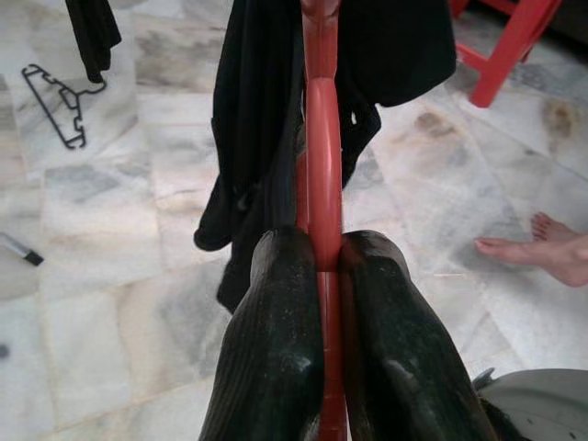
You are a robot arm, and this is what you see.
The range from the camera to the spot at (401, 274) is 0.070 m.
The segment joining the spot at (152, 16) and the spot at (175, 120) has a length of 0.461 m.
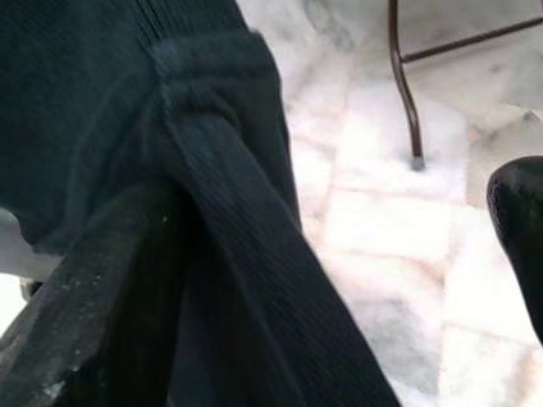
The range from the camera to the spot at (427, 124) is 0.941 m.
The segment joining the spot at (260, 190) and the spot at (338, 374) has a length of 0.032 m.
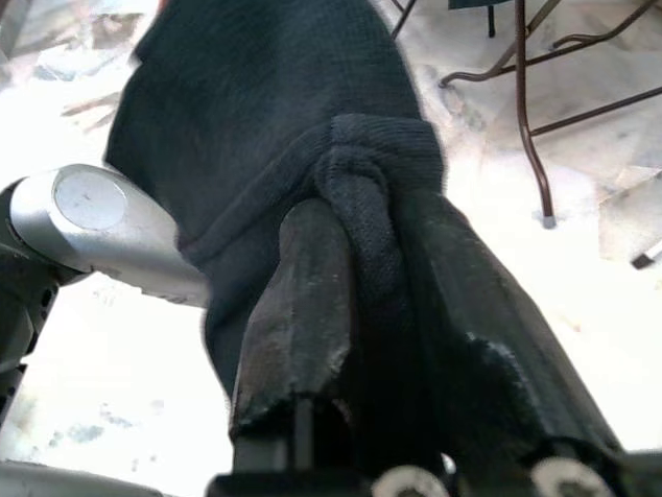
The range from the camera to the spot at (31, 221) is 0.281 m.
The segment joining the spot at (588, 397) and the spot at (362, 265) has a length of 0.044 m.
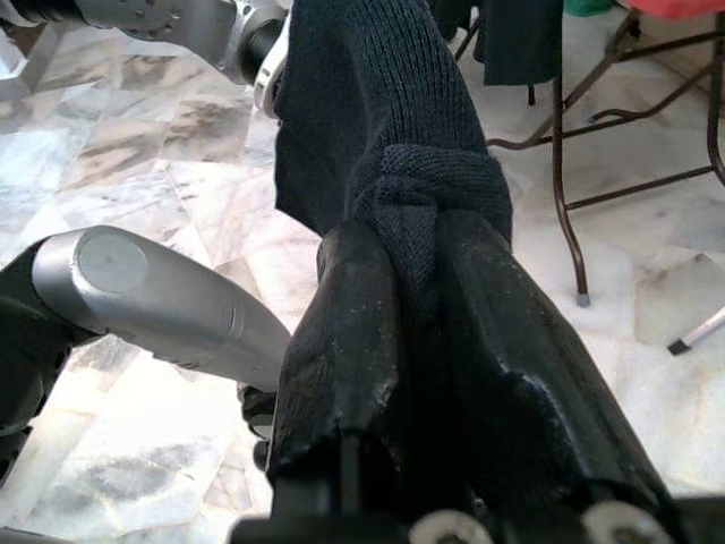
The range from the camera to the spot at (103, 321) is 0.320 m.
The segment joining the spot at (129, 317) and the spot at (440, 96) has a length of 0.307 m.
